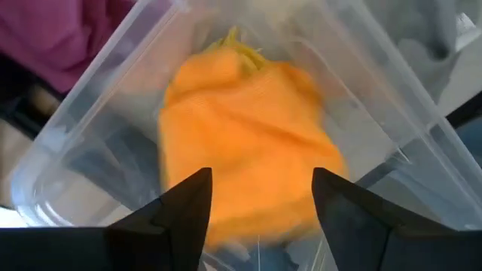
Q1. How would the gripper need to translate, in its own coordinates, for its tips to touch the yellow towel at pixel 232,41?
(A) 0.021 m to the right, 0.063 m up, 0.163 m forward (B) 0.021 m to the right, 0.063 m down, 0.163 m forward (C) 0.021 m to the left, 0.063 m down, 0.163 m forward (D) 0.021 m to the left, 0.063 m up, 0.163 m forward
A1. (D) 0.021 m to the left, 0.063 m up, 0.163 m forward

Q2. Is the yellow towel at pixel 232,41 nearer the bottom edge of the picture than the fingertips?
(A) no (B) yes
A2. (A) no

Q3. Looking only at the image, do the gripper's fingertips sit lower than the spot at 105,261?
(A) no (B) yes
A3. (A) no

